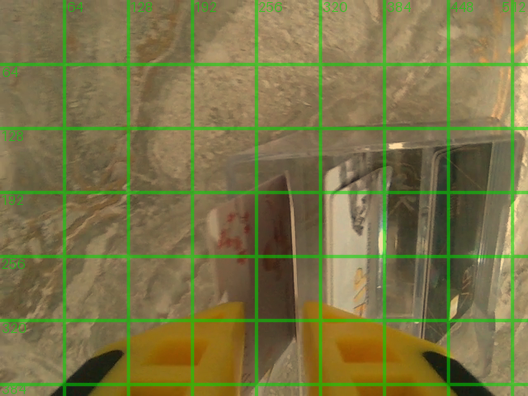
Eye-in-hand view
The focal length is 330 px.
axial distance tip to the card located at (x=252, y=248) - 1.8 cm
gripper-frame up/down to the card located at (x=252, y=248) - Up by 1.3 cm
